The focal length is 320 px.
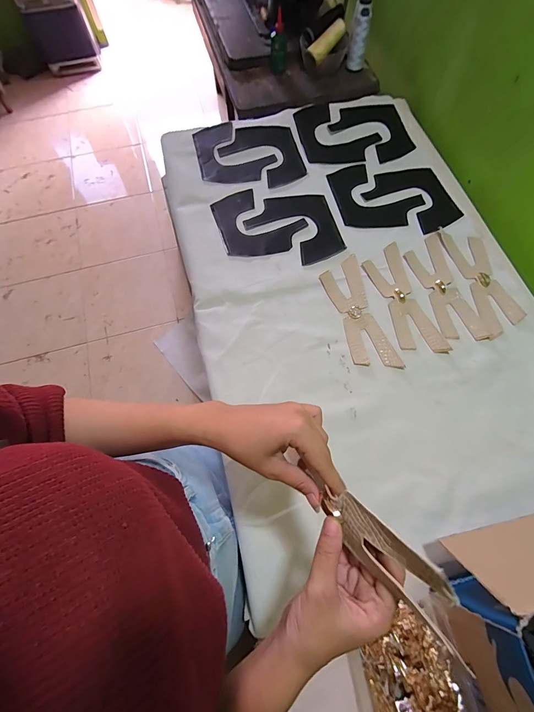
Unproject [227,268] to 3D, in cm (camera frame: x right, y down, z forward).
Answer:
(-7.7, -17.3, 62.3)

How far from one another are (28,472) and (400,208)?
0.738m

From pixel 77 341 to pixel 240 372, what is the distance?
1.106 metres

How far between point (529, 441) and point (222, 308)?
1.769ft

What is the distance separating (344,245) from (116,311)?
1.116 meters

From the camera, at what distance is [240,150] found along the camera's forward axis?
28.82 inches

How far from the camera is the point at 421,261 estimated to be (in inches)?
24.00

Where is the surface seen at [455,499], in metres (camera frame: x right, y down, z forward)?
(0.273, 0.207, 0.458)

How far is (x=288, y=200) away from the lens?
2.243 ft

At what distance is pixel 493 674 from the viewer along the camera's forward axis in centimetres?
33.0

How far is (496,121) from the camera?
0.602 meters

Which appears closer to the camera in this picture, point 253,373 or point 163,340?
point 253,373

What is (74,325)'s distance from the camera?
4.519 ft

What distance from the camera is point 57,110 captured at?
190.7cm

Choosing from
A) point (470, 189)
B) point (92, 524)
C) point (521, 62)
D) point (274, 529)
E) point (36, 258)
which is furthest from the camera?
point (36, 258)

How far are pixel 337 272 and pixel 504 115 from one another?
0.416 m

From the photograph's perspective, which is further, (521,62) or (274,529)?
(521,62)

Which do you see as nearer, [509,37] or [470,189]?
[509,37]

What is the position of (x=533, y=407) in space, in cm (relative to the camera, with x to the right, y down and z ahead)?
(41.7, 8.1, 49.6)

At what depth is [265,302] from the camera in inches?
23.26

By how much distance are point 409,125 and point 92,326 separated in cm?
132.3

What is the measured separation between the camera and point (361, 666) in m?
0.383

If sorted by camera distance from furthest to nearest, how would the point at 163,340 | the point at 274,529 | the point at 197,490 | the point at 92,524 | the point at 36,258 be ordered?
the point at 36,258, the point at 163,340, the point at 274,529, the point at 197,490, the point at 92,524
